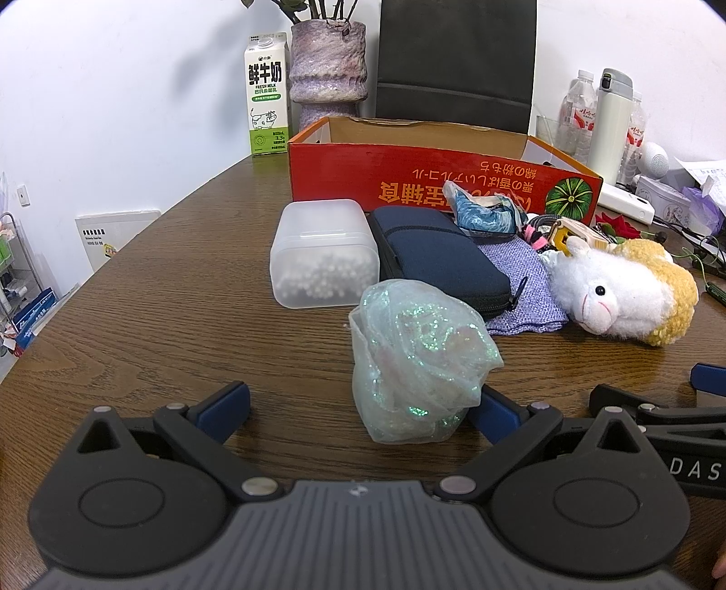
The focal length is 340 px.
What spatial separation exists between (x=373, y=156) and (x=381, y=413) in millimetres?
225

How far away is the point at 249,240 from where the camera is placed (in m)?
0.28

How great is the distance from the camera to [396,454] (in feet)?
0.43

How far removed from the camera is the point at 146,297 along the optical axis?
0.711 feet

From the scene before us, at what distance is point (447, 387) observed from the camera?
10.4cm

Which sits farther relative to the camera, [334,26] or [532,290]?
[334,26]

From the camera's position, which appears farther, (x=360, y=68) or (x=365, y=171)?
(x=360, y=68)

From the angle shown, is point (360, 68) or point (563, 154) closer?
point (563, 154)

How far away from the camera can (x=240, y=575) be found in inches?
1.39

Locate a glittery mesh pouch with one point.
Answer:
[418,363]

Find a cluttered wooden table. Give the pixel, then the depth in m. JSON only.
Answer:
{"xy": [149, 295], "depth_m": 0.219}

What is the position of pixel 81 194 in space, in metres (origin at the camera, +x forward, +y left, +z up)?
(0.755, 0.876, 0.343)

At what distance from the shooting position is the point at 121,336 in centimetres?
18.4

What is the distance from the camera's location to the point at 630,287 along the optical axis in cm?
15.5

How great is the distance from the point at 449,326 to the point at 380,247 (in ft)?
0.36

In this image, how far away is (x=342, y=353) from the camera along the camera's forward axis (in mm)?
180

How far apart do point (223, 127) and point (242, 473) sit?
0.75 m

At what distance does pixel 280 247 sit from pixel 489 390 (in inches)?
5.27

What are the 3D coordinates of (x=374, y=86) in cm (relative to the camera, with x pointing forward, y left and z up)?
(51.9, -2.6, 39.0)
